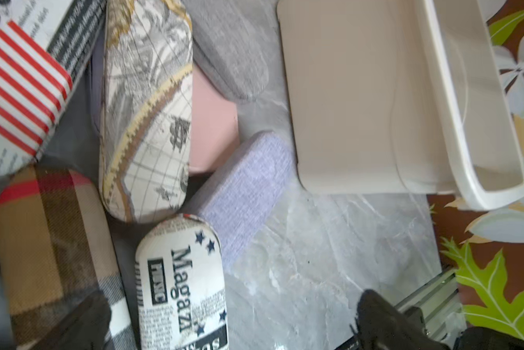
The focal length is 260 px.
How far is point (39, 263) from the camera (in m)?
0.152
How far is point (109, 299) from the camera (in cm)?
16.6
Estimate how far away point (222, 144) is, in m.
0.248
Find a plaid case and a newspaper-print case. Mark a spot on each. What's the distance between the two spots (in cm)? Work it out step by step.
Plaid case: at (54, 243), depth ≈ 15.6 cm
Newspaper-print case: at (182, 304), depth ≈ 16.8 cm
Gap in the image plane ≈ 8.4 cm
Depth gap = 16.8 − 15.6 = 1.2 cm
Distance = √(gap in the image plane² + depth gap²) = √(8.4² + 1.2²) = 8.5 cm
